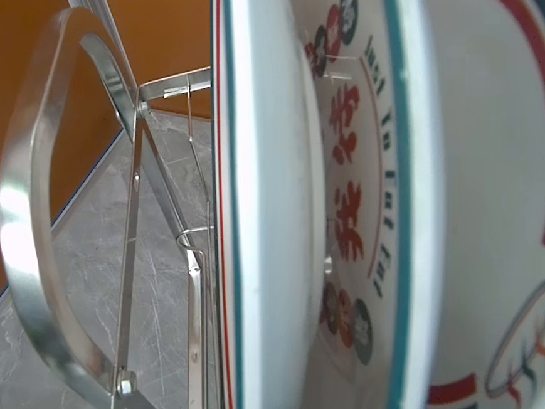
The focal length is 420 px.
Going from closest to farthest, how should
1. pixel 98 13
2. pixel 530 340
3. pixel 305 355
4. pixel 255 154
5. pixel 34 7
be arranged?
pixel 255 154, pixel 305 355, pixel 530 340, pixel 34 7, pixel 98 13

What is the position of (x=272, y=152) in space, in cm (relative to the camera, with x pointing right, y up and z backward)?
(-0.1, 0.8, -7.0)

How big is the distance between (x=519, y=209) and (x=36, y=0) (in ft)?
2.131

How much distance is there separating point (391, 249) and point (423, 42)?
0.031m

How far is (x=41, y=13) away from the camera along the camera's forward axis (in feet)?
1.845

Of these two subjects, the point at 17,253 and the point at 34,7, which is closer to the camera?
the point at 17,253

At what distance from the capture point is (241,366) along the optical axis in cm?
7.1

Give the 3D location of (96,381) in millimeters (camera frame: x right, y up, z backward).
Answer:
(-63, -59, -141)

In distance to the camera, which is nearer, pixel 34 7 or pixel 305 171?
pixel 305 171

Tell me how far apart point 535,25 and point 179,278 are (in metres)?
0.500

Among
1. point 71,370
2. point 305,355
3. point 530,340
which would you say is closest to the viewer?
point 305,355

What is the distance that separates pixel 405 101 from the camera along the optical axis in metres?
0.069

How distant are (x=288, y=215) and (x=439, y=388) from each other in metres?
0.097

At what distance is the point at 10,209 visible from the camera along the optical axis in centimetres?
11.6

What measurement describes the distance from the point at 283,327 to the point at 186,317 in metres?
0.473

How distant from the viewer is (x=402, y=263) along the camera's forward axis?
0.235ft

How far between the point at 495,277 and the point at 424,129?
2.93 inches

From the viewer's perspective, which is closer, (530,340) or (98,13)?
(530,340)

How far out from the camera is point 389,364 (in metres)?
0.077

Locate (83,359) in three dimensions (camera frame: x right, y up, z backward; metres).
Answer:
(-0.065, -0.050, -0.134)

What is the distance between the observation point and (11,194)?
0.116 meters

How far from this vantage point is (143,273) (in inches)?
22.28

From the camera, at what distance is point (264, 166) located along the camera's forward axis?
0.224 ft
